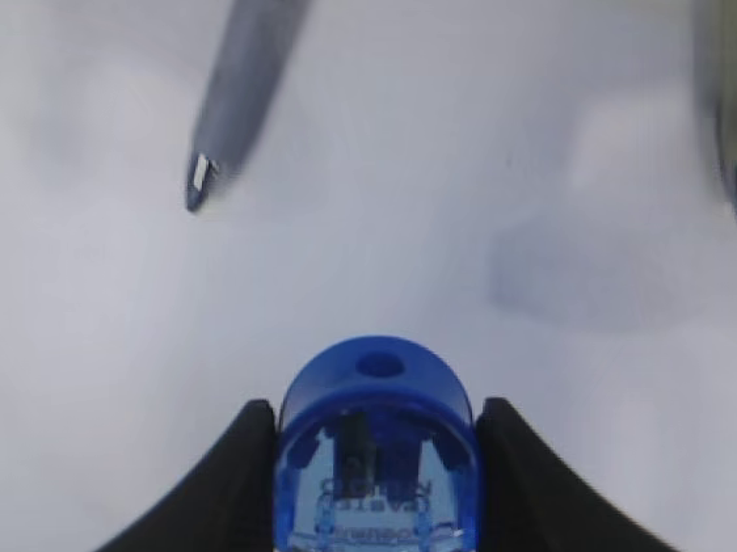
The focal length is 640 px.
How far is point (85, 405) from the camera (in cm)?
20.2
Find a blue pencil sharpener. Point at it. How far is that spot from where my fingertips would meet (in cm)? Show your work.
Where the fingertips would meet: at (372, 416), depth: about 12.1 cm
Blue pencil sharpener: at (377, 451), depth: about 10.3 cm
Ahead = object depth - fingertip depth = 10.3 - 12.1 = -1.8 cm
Right of the fingertips: about 0.1 cm
Down from the fingertips: about 0.2 cm
Total distance = sqrt(ahead^2 + right^2 + down^2) = sqrt((-1.8)^2 + 0.1^2 + 0.2^2) = 1.8 cm
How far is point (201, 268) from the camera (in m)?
0.176
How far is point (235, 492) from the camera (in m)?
0.085
